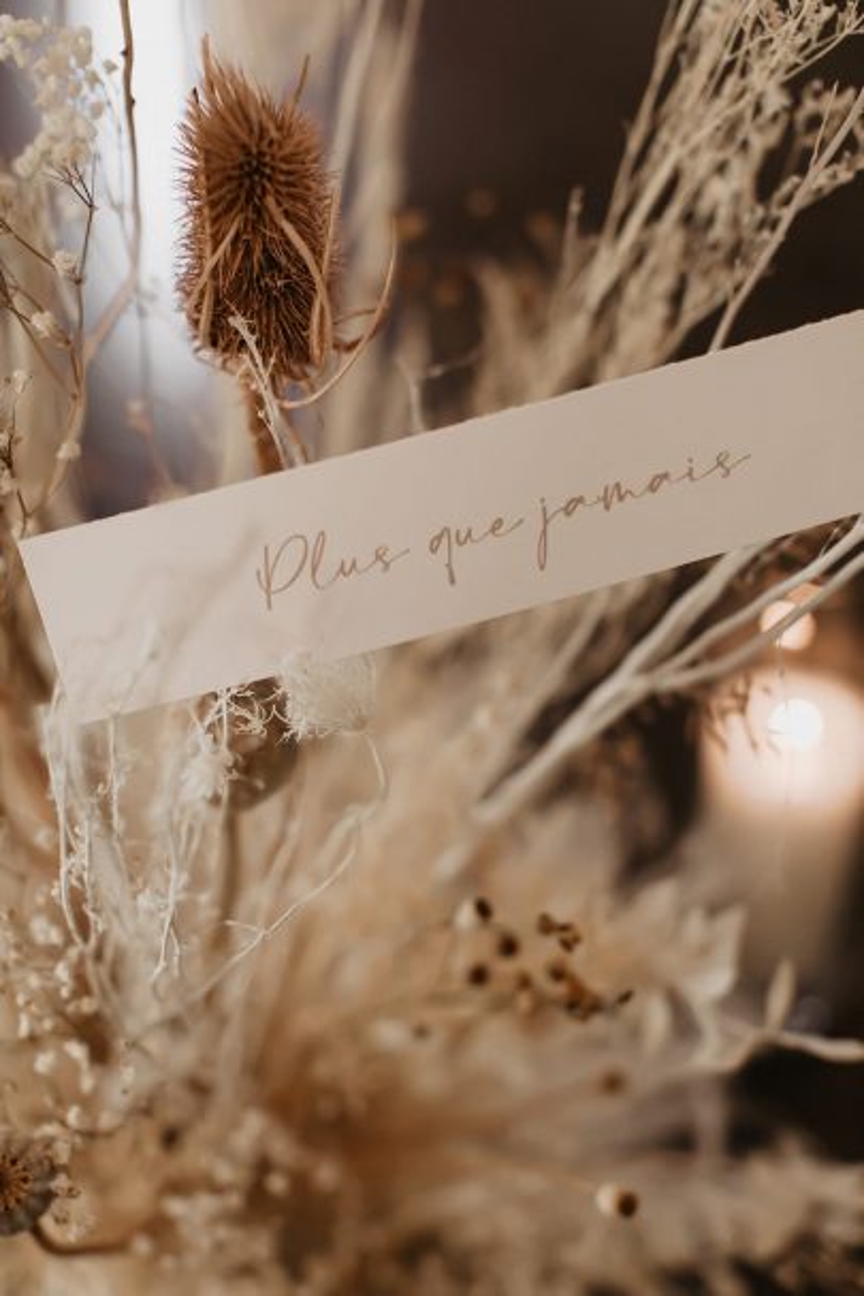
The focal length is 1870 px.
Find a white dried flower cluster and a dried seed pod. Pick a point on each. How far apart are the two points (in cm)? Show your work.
White dried flower cluster: pixel (327, 694), depth ≈ 34.9 cm
Dried seed pod: pixel (257, 225), depth ≈ 33.9 cm
Gap across the image ≈ 8.6 cm
Depth gap = 34.9 - 33.9 = 1.0 cm
Straight-line distance = sqrt(gap across the image^2 + depth gap^2) = sqrt(8.6^2 + 1.0^2) = 8.7 cm
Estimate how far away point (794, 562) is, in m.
0.370
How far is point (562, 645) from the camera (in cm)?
37.8
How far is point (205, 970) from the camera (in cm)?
36.8
